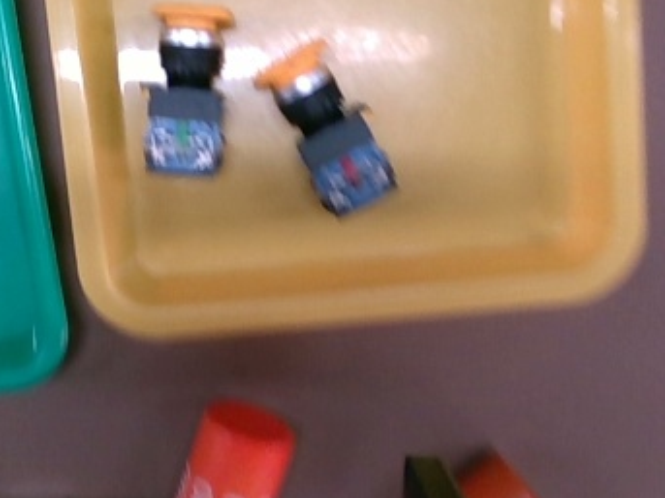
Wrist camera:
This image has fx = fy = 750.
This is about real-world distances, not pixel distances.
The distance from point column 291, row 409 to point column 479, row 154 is 16 centimeters.
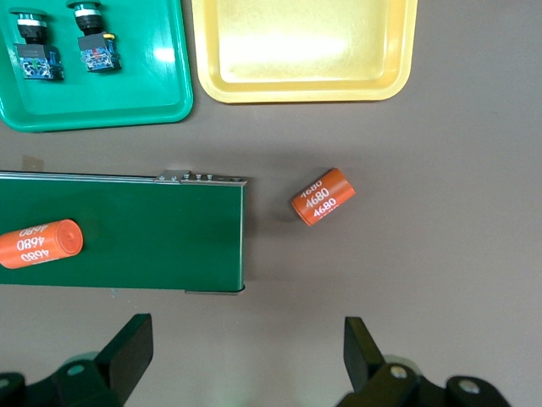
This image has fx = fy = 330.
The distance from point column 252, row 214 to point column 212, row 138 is 12 centimeters.
